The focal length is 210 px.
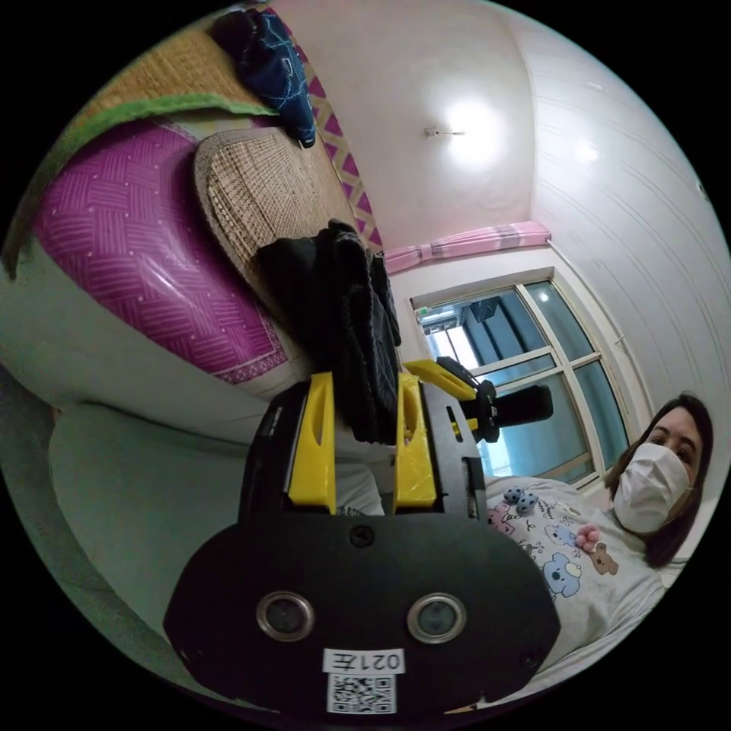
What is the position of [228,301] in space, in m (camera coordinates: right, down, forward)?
(-0.092, -0.045, 0.117)

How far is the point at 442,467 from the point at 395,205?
231.1 cm

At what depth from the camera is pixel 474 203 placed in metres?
1.639

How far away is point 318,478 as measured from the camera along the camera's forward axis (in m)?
0.067

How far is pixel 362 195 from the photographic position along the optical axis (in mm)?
1579

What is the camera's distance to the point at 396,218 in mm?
1825

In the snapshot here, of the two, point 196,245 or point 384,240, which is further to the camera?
point 384,240

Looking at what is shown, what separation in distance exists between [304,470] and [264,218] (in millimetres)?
218

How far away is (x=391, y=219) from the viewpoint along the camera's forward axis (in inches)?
72.20

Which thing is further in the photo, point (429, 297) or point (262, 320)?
point (429, 297)

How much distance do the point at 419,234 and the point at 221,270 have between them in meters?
2.405

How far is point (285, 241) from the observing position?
0.469ft

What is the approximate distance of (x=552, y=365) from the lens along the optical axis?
1501 millimetres

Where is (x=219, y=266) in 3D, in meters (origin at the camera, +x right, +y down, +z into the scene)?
(-0.099, -0.069, 0.111)

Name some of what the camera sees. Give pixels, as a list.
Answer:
- woven mat [259, 183]
- black jeans [335, 304]

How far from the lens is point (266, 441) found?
0.078 meters

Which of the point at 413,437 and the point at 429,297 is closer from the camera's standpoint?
the point at 413,437

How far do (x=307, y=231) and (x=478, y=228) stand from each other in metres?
2.471
